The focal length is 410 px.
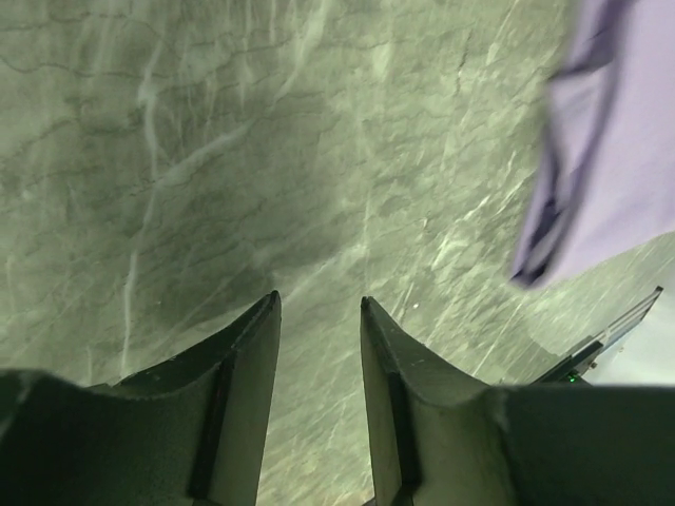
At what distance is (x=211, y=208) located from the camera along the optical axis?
0.124 metres

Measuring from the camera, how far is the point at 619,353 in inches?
30.63

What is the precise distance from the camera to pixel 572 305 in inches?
16.30

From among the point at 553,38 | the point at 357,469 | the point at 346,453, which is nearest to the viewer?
the point at 553,38

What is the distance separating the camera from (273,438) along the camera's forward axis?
0.716 feet

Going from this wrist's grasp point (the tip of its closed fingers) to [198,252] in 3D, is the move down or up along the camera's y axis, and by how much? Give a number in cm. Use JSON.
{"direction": "up", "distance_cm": 1.9}

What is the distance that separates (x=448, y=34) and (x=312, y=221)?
0.079m

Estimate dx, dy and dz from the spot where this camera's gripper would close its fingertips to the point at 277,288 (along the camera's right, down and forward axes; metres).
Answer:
(-0.016, -0.005, 0.009)

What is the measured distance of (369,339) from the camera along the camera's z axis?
11.2 centimetres

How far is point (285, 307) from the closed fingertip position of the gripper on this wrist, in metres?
0.023

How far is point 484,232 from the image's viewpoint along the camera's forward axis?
8.93 inches

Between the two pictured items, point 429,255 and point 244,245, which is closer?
point 244,245

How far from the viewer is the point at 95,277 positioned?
11.4cm

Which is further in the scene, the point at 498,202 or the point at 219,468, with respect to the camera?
the point at 498,202

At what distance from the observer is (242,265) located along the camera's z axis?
0.142m

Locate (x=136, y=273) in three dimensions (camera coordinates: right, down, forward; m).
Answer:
(-0.059, 0.005, 0.121)

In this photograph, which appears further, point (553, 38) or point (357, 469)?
point (357, 469)

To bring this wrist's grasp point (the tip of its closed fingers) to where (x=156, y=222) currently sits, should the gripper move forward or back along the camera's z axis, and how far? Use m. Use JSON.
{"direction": "back", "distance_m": 0.033}

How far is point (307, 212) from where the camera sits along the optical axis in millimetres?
146

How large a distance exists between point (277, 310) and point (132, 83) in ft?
0.263

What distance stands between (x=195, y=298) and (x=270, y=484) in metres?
0.165

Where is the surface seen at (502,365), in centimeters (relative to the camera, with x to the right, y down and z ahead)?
(15.8, 10.4, 38.9)

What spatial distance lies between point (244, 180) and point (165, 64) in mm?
38

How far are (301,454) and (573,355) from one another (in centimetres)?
46.7

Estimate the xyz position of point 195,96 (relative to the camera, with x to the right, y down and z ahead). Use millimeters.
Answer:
(-35, -40, 103)

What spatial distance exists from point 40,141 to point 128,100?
21mm

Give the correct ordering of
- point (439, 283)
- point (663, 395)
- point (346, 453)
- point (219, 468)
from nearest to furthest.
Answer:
point (663, 395) → point (219, 468) → point (439, 283) → point (346, 453)
